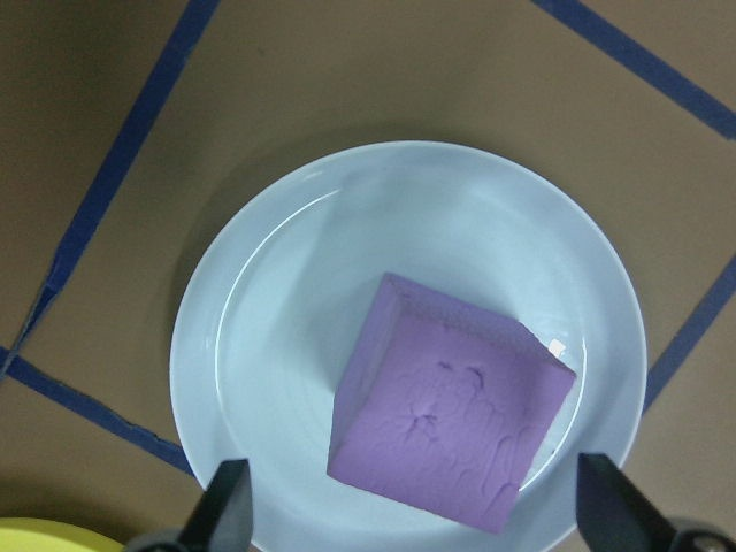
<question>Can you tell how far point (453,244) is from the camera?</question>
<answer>228 mm</answer>
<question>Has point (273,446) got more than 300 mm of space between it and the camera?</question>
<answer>no</answer>
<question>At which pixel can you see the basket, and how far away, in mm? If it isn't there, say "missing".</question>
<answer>missing</answer>
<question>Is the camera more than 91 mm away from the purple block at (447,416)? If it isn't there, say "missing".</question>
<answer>yes</answer>
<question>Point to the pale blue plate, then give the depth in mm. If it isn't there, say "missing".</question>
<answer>(407,346), 165 mm</answer>
